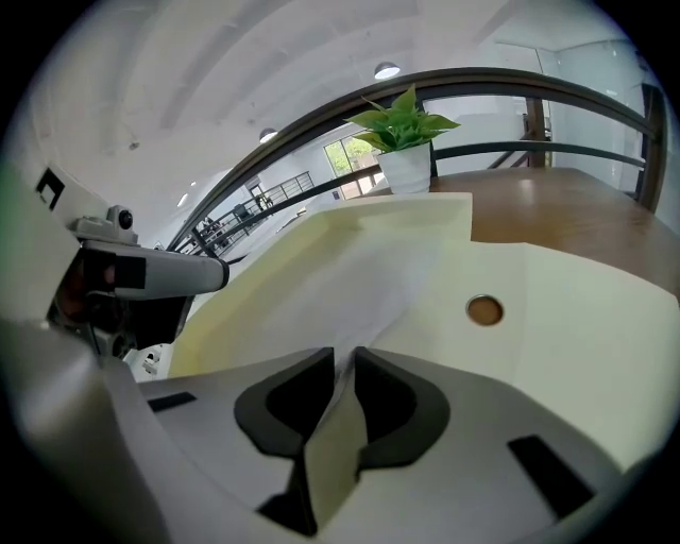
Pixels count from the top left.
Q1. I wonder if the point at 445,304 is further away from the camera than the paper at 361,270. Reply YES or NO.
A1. NO

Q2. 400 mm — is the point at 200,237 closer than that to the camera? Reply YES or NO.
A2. NO

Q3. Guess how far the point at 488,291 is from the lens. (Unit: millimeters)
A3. About 99 mm.

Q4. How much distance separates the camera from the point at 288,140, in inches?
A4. I'd estimate 16.3 in.

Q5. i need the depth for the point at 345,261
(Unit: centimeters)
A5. Estimated at 19.3 cm.

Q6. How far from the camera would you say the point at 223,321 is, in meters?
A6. 0.161 m, roughly.

